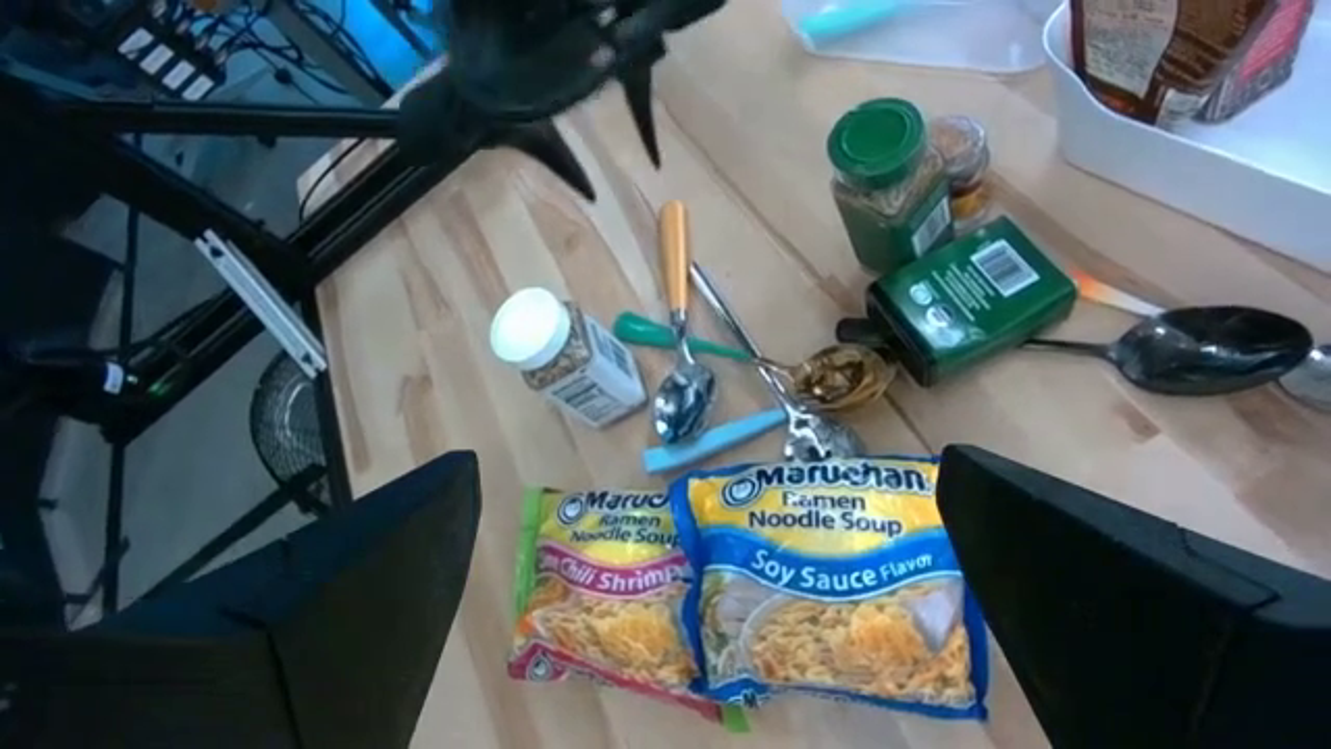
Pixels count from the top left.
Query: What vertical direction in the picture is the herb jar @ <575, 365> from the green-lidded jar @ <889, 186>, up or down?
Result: down
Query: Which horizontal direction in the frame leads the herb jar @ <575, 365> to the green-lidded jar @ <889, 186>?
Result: right
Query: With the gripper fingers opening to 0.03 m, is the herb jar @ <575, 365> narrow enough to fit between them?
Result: no
